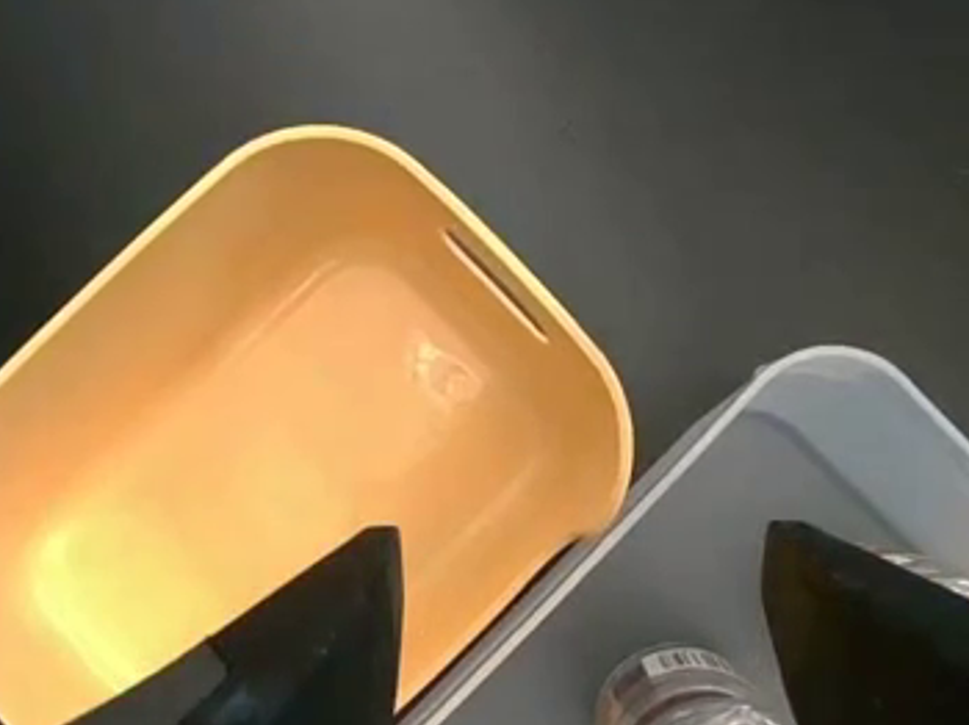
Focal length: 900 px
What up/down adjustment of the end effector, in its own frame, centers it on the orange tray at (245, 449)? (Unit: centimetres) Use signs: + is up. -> -3.4
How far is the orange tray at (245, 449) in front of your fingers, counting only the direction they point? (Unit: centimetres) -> 12.5
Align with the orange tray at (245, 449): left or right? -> left
